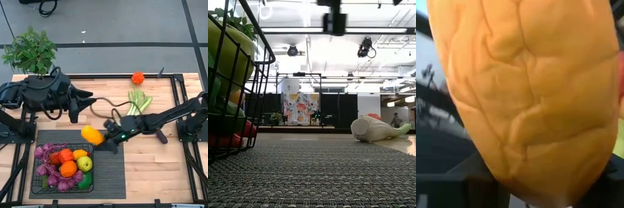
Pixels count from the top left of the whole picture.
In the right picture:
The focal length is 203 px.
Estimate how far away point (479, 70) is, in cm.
5.6
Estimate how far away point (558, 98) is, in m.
0.055
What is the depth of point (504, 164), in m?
0.062
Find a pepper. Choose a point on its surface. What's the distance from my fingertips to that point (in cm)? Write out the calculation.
Where the fingertips would meet: pixel (538, 132), depth ≈ 10.9 cm
Pepper: pixel (533, 177), depth ≈ 6.1 cm
Ahead = object depth − fingertip depth = 6.1 − 10.9 = -4.8 cm
Right of the fingertips ≈ -0.6 cm
Down from the fingertips ≈ 0.6 cm
Straight-line distance = √(ahead² + right² + down²) = √((-4.8)² + (-0.6)² + 0.6²) = 4.9 cm
